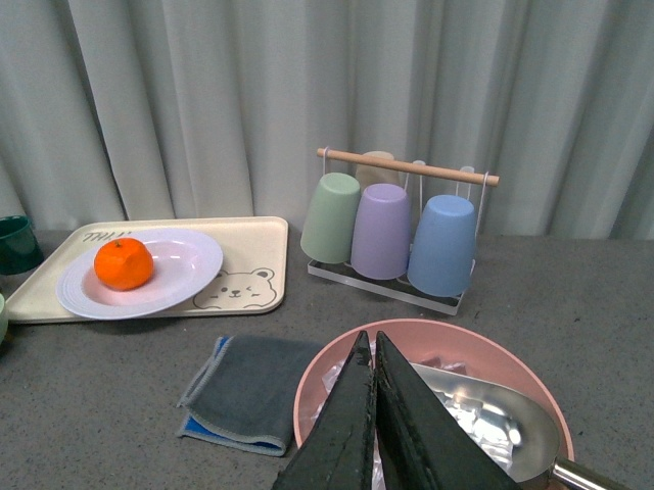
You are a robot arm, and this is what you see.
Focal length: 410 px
- Tell me the distance from the viewpoint to pixel (139,82). (Unit: inches) No need to be exact.
- Around 25 inches.
- Can you tell how far pixel (118,229) is from the camera in inches? No need to be exact.
- Somewhere near 29 inches.
- How far off is pixel (12,232) from whoever took this picture in inches? No need to be exact.
- Its depth is about 26 inches.
- Taking depth into account, what's the distance between pixel (118,229) and pixel (32,59) in inches? No need to be exact.
- I'd say 11 inches.
- How far is pixel (250,175) from where the picture was taken in inches? No need to be exact.
- The depth is 29 inches.
- From where this photo was taken, how far away is pixel (72,125) in inches? No need to be exact.
- 26 inches.
- Is pixel (32,158) more in the foreground than pixel (32,59)? Yes or no?
- no
- Could you work out the distance between pixel (139,82) and pixel (250,175) in inches? No need to be exact.
- Looks like 9 inches.
